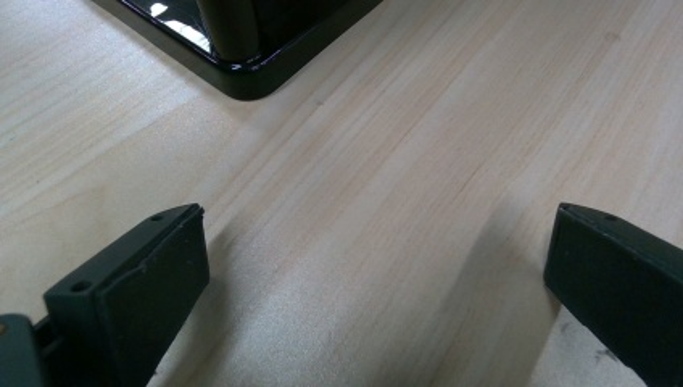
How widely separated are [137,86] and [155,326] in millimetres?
98

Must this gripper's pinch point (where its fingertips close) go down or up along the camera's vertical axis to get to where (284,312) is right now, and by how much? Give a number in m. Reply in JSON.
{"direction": "down", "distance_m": 0.025}

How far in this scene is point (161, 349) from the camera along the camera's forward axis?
0.223ft

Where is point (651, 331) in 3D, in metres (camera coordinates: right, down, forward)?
(0.055, 0.024, 0.061)

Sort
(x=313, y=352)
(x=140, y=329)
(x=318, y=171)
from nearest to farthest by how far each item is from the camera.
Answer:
(x=140, y=329) < (x=313, y=352) < (x=318, y=171)

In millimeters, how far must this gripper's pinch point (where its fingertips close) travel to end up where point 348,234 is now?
14

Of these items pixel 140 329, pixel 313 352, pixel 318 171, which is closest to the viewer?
pixel 140 329

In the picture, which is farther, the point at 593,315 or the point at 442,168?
the point at 442,168

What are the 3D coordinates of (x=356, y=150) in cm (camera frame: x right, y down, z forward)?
(0.5, -1.4, 11.5)

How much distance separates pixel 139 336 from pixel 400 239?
0.068 m

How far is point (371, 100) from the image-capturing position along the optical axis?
125mm

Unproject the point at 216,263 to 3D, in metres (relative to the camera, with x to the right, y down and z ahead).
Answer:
(-0.035, 0.020, 0.099)

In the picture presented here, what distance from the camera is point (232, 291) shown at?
9.5 centimetres

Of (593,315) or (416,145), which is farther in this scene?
(416,145)

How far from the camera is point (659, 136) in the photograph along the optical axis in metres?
0.119

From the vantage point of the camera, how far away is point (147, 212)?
106 millimetres

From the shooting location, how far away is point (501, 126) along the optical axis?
120mm

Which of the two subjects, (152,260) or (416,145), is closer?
(152,260)

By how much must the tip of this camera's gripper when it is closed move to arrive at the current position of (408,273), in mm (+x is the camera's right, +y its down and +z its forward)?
(8, 16, -15)

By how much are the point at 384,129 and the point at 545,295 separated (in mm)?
69

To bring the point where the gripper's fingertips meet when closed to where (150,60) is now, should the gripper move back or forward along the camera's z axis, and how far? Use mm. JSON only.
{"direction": "forward", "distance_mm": 21}

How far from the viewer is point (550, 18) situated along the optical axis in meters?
0.145

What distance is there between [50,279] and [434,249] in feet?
0.355

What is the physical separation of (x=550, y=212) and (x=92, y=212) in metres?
0.140

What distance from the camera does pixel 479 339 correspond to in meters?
0.090

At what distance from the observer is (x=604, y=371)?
86mm

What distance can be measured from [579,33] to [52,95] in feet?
0.674
